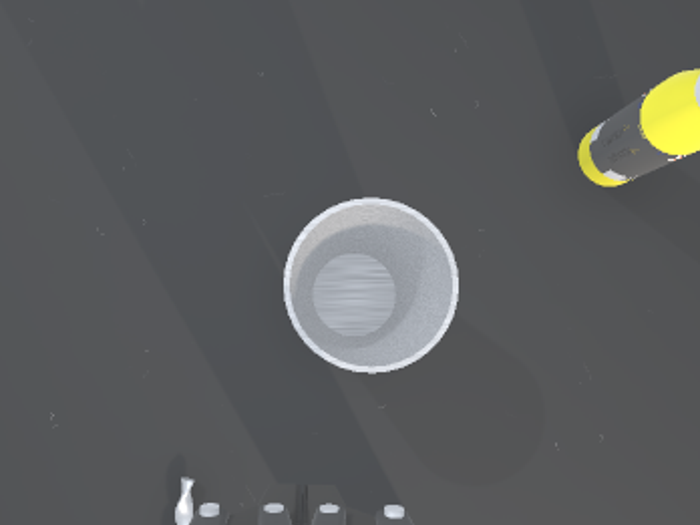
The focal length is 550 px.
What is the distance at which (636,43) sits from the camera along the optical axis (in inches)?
16.14

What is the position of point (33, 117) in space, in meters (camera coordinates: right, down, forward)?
(-0.216, -0.098, 0.369)

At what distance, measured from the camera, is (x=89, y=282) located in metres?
0.36

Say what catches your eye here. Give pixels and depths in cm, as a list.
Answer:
- bottle (678, 117): 30.7 cm
- cup (371, 284): 37.2 cm

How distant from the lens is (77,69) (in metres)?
0.38

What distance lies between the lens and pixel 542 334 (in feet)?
1.25

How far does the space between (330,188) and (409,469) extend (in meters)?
0.20

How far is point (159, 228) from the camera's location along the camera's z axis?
36.8 centimetres

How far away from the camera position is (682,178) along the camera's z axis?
40.2cm

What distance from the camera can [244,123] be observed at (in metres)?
0.38

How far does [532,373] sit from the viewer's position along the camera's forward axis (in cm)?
37.8

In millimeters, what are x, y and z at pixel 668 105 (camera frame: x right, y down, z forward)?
(164, -80, 310)
